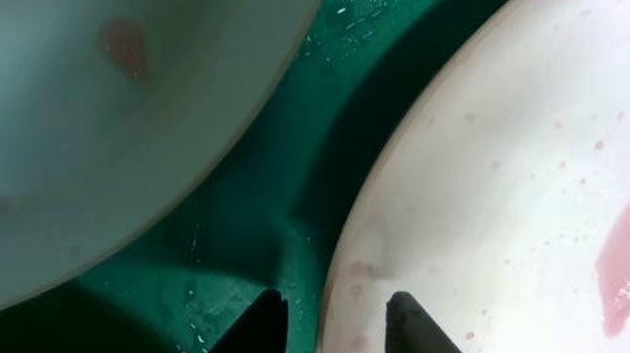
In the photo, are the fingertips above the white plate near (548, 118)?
no

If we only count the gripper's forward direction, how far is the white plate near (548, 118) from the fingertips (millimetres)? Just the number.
25

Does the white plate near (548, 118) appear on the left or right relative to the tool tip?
right

